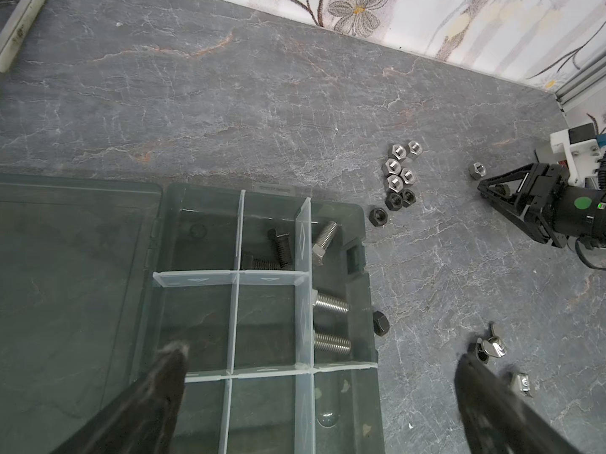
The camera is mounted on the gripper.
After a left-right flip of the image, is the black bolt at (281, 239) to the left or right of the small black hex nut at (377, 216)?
right

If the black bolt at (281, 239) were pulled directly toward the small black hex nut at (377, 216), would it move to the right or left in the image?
right

